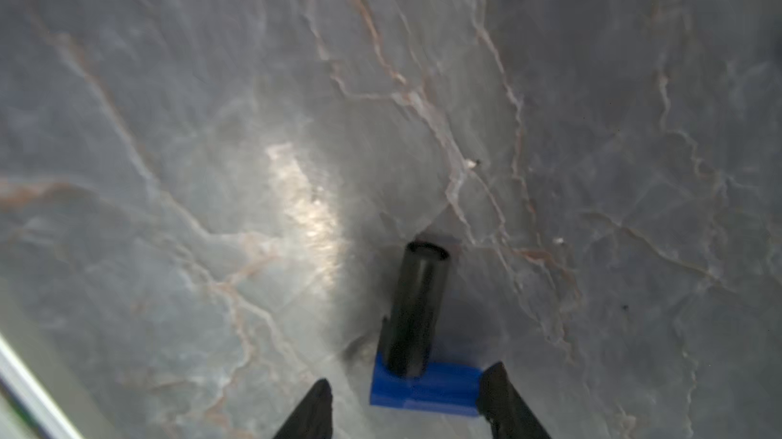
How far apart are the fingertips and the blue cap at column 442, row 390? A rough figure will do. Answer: 1 cm.
